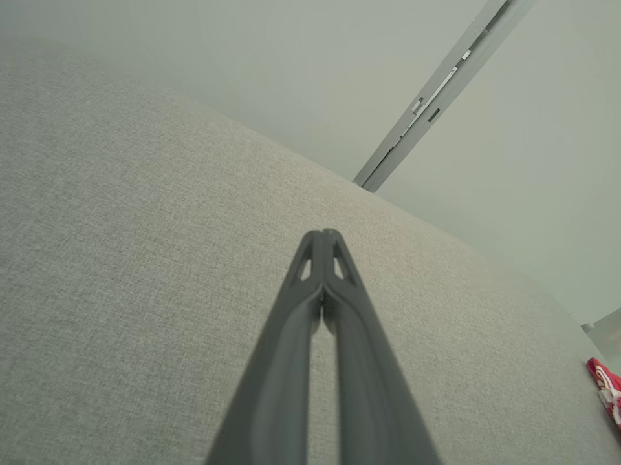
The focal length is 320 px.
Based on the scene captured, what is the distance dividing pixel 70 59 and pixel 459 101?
0.710m

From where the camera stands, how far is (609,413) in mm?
409

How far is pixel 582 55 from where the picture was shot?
0.618 meters

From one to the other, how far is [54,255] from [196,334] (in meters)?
0.100

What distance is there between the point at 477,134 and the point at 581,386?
54.3cm

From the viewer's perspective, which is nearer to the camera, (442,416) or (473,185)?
(442,416)

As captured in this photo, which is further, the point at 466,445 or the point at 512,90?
the point at 512,90

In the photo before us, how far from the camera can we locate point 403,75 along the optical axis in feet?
2.162

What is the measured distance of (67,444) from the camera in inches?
5.70

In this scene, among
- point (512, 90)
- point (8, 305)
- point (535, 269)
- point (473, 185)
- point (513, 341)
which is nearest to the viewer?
point (8, 305)

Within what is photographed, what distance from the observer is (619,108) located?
26.67 inches

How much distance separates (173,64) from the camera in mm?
652

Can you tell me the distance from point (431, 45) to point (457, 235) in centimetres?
52.4

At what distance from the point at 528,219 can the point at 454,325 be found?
0.704 metres

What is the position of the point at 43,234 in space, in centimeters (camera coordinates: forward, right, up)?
(19.4, -16.9, -0.1)

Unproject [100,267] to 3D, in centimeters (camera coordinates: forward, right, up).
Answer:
(19.9, -13.3, -2.2)

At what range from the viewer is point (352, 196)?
0.455 meters

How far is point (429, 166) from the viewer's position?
2.600ft

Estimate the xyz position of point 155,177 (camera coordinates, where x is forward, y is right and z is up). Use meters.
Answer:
(0.274, -0.135, 0.048)

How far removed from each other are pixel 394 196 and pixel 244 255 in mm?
659

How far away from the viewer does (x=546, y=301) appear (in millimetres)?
599

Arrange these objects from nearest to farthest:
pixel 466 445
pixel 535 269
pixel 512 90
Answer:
pixel 466 445 < pixel 512 90 < pixel 535 269

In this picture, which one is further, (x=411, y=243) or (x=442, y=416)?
(x=411, y=243)
